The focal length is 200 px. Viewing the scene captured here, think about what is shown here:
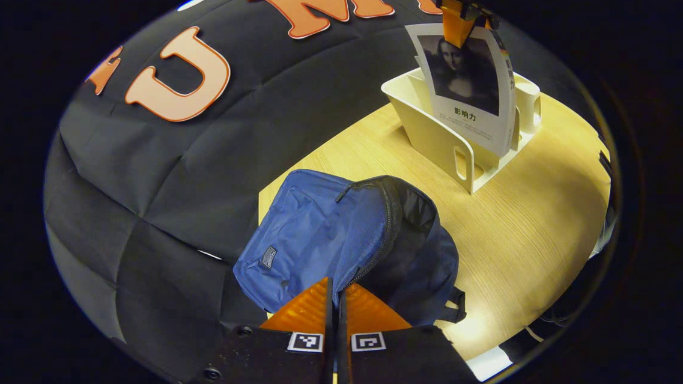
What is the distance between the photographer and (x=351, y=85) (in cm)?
51.6

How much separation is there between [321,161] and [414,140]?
30.3 centimetres

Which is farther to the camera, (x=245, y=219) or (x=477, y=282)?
(x=245, y=219)

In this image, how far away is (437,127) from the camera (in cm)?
28.1

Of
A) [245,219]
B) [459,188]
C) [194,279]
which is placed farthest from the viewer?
[245,219]

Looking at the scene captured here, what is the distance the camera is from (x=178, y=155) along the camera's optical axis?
44.6cm

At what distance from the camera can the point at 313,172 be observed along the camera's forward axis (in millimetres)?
437

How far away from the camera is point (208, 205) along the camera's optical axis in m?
0.568

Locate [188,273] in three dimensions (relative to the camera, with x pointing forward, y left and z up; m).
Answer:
(0.438, 0.515, -0.306)

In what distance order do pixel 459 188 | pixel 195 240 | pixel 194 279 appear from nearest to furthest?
pixel 459 188 → pixel 194 279 → pixel 195 240

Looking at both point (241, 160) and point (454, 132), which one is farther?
point (241, 160)

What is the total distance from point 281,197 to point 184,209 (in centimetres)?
40.5

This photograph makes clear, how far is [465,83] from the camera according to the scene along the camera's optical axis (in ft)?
0.652

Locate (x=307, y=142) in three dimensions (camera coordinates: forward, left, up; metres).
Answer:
(0.615, 0.110, 0.190)

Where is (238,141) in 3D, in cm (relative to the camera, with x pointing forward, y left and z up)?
(52.4, 31.8, 18.6)

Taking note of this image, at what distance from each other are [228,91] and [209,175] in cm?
32.6

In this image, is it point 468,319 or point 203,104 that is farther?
point 203,104

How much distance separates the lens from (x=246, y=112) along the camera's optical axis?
47.0cm

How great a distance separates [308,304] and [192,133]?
624mm

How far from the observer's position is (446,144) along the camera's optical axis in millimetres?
300

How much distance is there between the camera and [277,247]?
381 mm

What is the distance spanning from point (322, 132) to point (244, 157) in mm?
274

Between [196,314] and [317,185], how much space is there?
628mm
